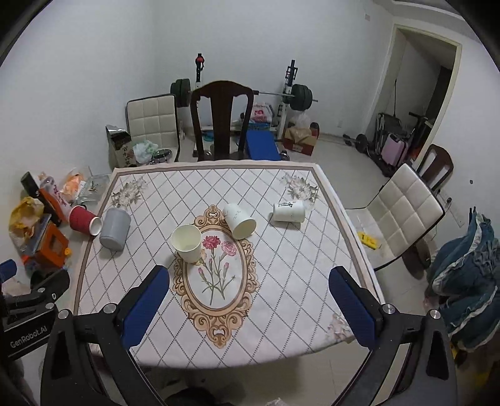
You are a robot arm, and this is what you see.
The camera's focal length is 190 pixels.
(1) Which side of the frame, right or left, would you cut away to lose the white paper cup at 242,224 while keeping the red cup at 84,221?
Solution: right
(2) Suppose a robot must pull the grey cup at 113,233, not push it, so it ends up further off-centre in the image. Which side of the grey cup at 113,233 should the gripper hold, right or left?
Solution: left
(3) If the white paper cup at 242,224 stays put and the red cup at 84,221 is nudged so they separate, which way is the red cup at 84,221 nudged, left or right, as the camera sees it?
Solution: left
(4) Would the grey cup at 113,233 be in the half of this photo touching the neighbouring image if the neighbour went on the right?
Solution: no
